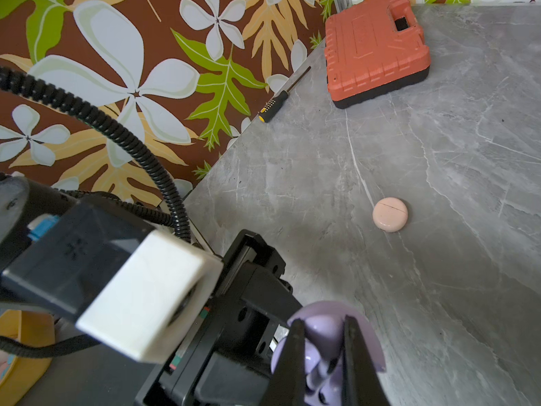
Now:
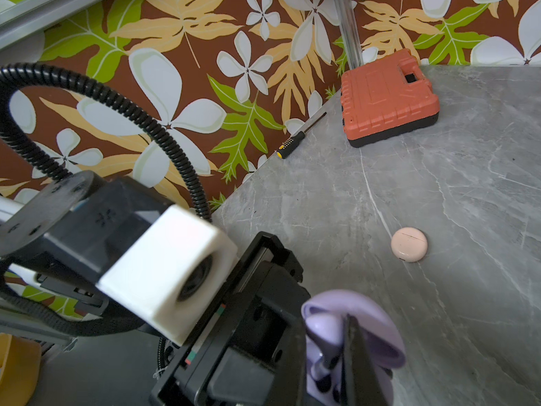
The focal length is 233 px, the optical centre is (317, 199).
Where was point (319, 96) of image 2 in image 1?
[302, 45]
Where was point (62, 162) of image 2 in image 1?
[25, 143]
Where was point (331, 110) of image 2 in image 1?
[316, 63]
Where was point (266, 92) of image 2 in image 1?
[241, 45]
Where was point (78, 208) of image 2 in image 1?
moved
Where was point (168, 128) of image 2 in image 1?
[136, 97]
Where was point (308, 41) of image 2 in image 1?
out of view
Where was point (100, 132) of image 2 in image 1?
hidden
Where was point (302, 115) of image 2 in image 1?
[285, 69]
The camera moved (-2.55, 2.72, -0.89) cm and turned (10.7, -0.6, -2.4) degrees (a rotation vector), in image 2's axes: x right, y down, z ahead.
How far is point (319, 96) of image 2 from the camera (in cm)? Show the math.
Match in image 1: (302, 45)
Lens distortion: small, but non-square pixels can throw off triangulation
Depth ≈ 78.0 cm
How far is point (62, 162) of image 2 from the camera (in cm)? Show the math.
Match in image 1: (25, 143)
Lens distortion: small
With the camera's turn undone = (25, 143) rotated by (-10.7, 0.6, 2.4) degrees = (42, 176)
Parallax in x = 42 − 62 = -20 px
Pixels from centre = 42 − 317 = -275 px
Depth = (focal length × move right − pixels from centre × move ahead) / parallax = (233 × (-2.55) − (-275) × (-0.89)) / (-20) = (-594.15 − 244.75) / (-20) = -838.9 / (-20) = 41.9 cm
